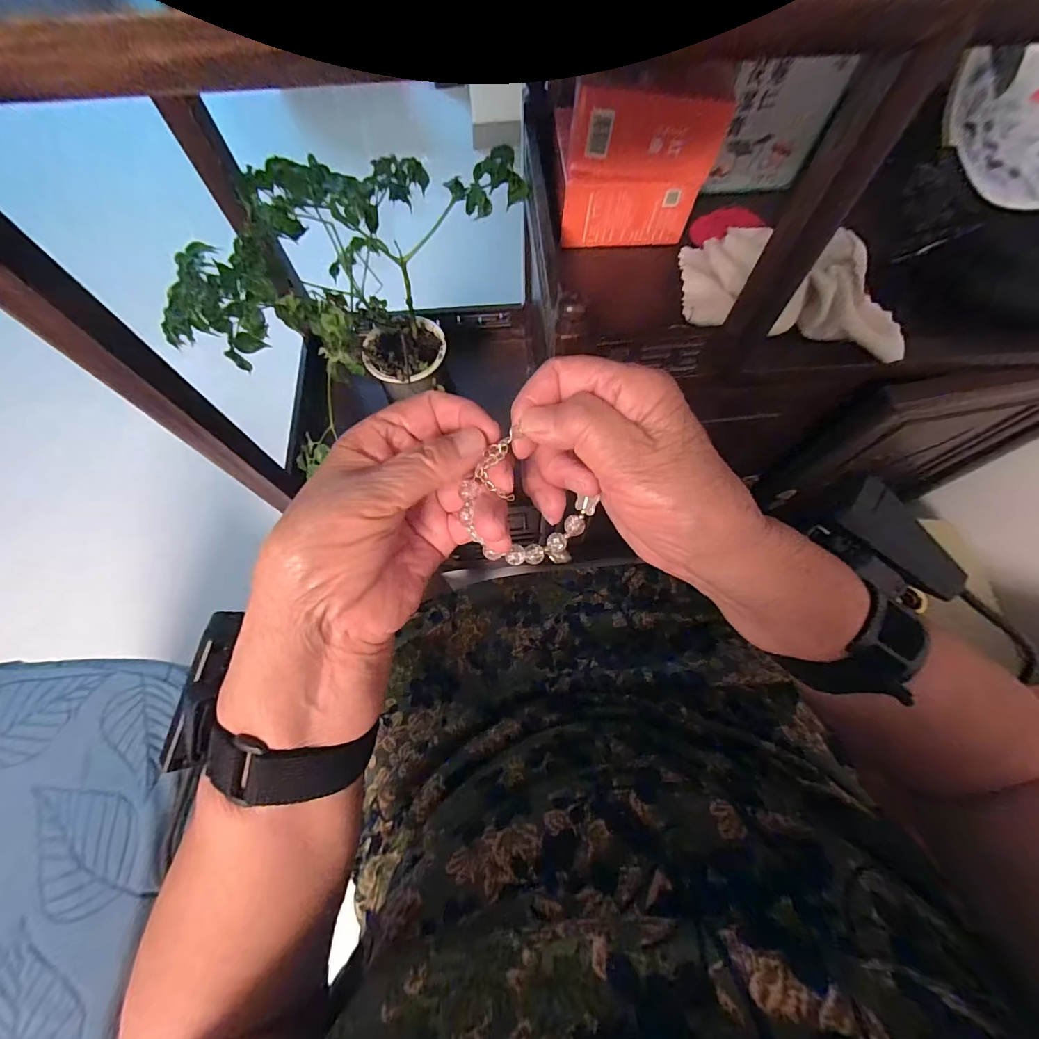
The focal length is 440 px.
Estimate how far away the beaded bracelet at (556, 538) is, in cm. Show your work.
Endpoints: (461, 484), (570, 560)
True span ≈ 6.1 cm
Span in pixels = √((570 - 461)² + (560 - 484)²) = 133 px
Distance = focal length · true span / span in pixels = 440 · 6.1 / 133 = 20.2 cm
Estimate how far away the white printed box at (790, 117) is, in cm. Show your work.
Endpoints: (702, 192), (860, 58)
True span ≈ 20.5 cm
Span in pixels = √((860 - 702)² + (192 - 58)²) = 207 px
Distance = focal length · true span / span in pixels = 440 · 20.5 / 207 = 43.6 cm
